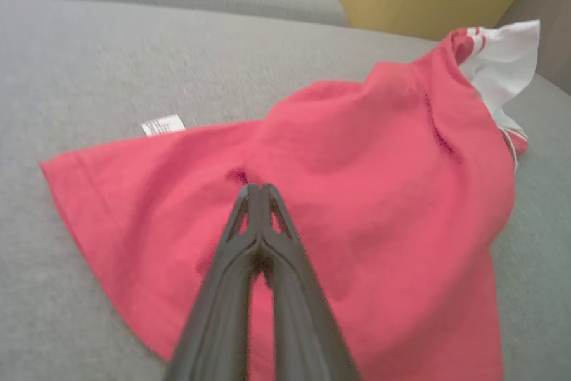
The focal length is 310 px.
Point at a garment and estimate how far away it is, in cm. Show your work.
Pixel: (359, 178)
Edges: (54, 200), (514, 200)
Apparent span = 514 - 54 = 460 px
True span ≈ 24.6 cm
Depth = focal length · true span / apparent span = 310 · 24.6 / 460 = 16.6 cm
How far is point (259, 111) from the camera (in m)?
0.238
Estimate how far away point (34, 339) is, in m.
0.121
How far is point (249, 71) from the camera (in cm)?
27.5
